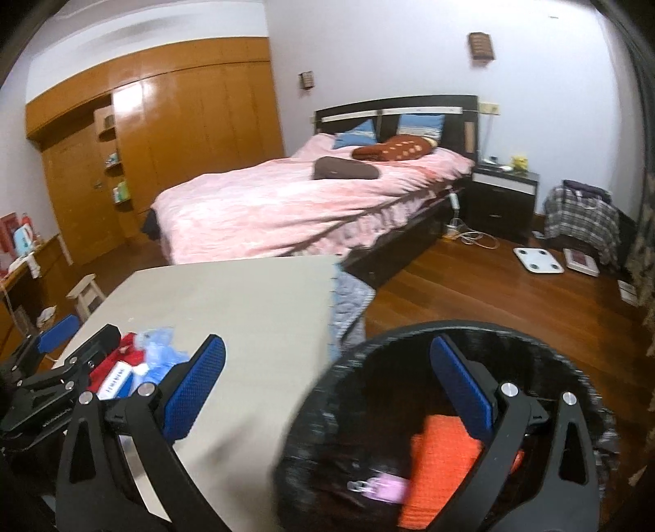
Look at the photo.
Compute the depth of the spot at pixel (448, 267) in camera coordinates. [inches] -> 50 in
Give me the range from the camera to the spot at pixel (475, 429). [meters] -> 0.06 m
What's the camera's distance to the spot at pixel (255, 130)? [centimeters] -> 302 cm
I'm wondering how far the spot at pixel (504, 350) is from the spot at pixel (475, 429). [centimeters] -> 25 cm
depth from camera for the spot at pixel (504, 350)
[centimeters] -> 24 cm
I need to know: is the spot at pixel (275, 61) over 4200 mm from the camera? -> no
